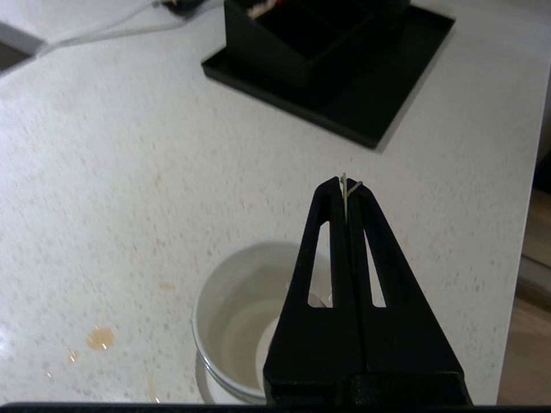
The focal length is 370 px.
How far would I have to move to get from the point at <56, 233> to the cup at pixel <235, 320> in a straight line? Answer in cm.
approximately 21.3 centimeters
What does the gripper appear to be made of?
Black plastic
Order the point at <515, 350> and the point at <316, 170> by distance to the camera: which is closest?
the point at <316, 170>
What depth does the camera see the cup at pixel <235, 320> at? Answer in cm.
approximately 20.9 centimeters
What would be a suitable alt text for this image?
Black gripper above a white cup on a speckled countertop, with a black organiser behind.
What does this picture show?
A black gripper reaches over a speckled pale countertop with a white cup, a black organiser, a cable and a few small spilled drops.
